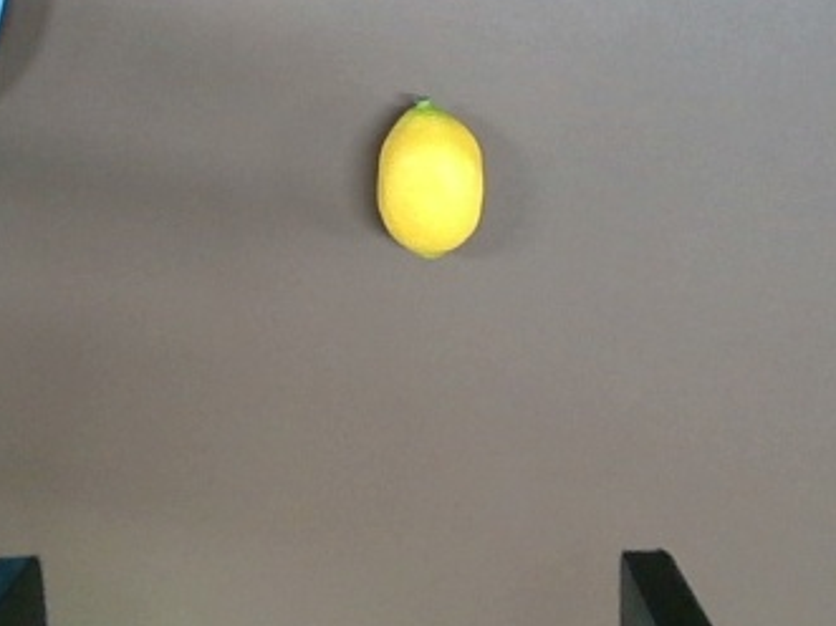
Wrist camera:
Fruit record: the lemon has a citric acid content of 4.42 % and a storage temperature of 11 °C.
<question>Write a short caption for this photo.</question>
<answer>A lone lemon sits on a plain grey surface in front of a robot gripper.</answer>
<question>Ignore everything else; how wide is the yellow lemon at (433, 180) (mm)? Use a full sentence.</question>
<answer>The physical width of the yellow lemon at (433, 180) comes out to 59 mm.</answer>
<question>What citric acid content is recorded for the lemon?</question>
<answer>4.42 %</answer>
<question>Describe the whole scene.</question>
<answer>A single yellow fruit with a green tip rests on a plain grey-brown surface, in the upper middle of the view. Two dark gripper fingers poke in at the bottom, and a sliver of something blue shows at the top left edge. The rest of the surface is empty apart from some soft shadows.</answer>
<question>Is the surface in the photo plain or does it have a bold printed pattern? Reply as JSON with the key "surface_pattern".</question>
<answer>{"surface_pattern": "plain"}</answer>
